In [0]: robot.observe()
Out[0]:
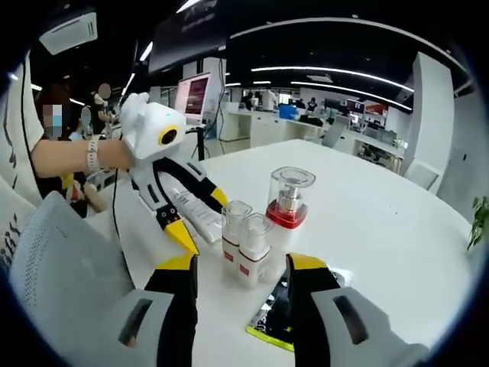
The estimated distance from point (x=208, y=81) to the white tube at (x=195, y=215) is 55.3 centimetres.
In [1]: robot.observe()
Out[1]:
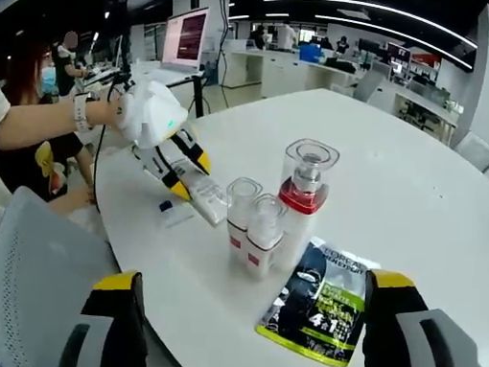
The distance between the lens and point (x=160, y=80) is 56.7 centimetres.
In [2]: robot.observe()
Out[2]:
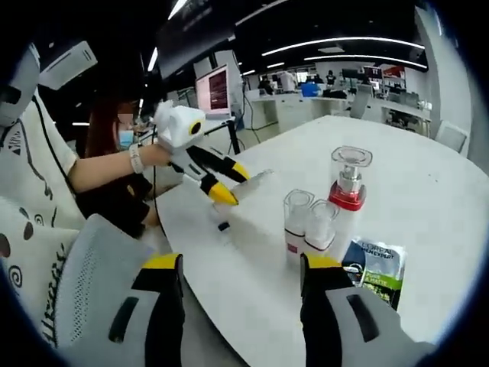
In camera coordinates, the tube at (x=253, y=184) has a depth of 24.4 centimetres.
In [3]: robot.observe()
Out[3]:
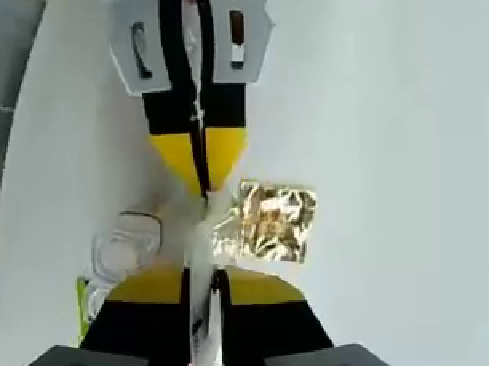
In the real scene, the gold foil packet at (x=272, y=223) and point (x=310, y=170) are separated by 5.4 centimetres, point to point.
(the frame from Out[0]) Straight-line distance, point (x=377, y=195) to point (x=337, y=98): 527.3 centimetres.
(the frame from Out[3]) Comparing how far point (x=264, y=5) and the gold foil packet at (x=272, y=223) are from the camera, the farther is the gold foil packet at (x=272, y=223).
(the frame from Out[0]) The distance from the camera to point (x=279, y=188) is 14.9 centimetres.
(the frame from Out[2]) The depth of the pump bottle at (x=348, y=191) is 12.6 centimetres.
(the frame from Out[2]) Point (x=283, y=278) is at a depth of 19.7 centimetres.
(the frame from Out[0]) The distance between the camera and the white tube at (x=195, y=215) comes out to 30.9 centimetres.
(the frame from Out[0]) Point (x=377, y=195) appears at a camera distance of 43.4 centimetres.
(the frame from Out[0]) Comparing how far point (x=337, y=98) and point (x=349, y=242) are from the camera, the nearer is point (x=349, y=242).
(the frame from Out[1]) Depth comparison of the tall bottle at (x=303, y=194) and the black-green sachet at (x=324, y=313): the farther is the black-green sachet.
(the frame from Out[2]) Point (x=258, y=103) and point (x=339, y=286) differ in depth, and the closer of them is point (x=339, y=286).
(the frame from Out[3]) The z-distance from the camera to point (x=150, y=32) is 13.9 centimetres.
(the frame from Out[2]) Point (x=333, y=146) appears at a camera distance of 52.0 centimetres.
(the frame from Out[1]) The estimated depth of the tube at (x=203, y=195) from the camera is 32.3 centimetres.
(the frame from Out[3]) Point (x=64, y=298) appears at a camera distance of 27.3 centimetres.
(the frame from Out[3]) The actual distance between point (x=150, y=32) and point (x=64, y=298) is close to 25.7 centimetres.
